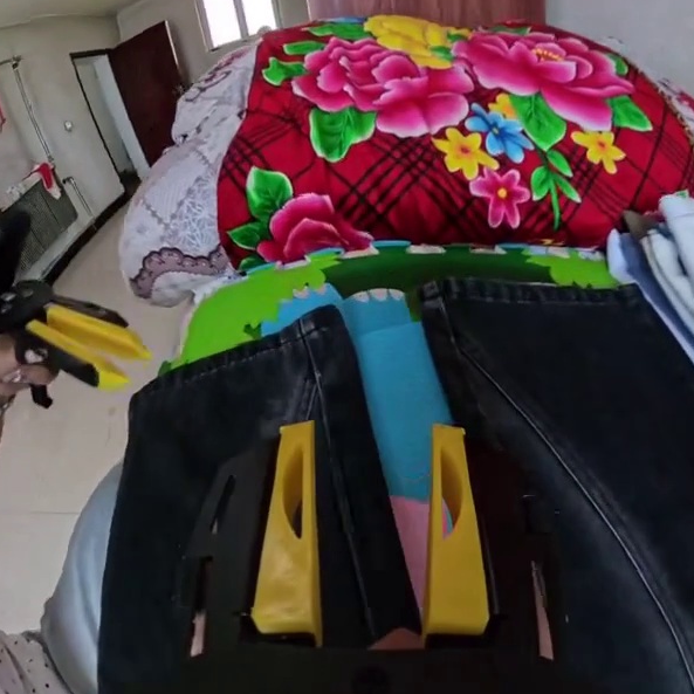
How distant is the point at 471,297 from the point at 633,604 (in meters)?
0.28

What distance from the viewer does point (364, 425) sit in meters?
0.23

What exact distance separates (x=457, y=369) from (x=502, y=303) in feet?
0.30

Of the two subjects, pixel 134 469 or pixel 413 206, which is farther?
pixel 413 206

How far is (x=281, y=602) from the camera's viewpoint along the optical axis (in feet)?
0.17

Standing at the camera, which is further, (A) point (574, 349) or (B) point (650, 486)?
(A) point (574, 349)

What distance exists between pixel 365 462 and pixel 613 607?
19.1cm

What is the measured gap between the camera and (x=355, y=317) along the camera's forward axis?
31.2 centimetres

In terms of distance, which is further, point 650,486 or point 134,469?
point 134,469

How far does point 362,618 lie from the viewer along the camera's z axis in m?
0.14

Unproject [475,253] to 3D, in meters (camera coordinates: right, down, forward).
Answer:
(0.148, -0.116, 0.371)

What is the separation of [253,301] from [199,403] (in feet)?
0.43

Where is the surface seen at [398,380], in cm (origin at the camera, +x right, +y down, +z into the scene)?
(4.1, 2.6, 25.7)

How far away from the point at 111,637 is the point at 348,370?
28.4cm

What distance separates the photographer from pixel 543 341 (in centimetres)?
25.9

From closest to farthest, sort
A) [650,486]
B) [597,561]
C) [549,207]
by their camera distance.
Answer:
[597,561] → [650,486] → [549,207]

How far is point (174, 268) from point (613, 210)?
1.787 ft

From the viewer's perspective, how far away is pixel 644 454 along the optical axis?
0.567 ft

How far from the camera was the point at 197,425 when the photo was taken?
0.26 meters

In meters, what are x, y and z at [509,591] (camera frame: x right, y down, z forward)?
(0.035, 0.050, 0.050)

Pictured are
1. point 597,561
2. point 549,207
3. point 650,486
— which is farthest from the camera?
point 549,207

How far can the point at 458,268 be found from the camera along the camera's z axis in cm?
35.1

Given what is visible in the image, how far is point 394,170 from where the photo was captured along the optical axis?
33.6 cm
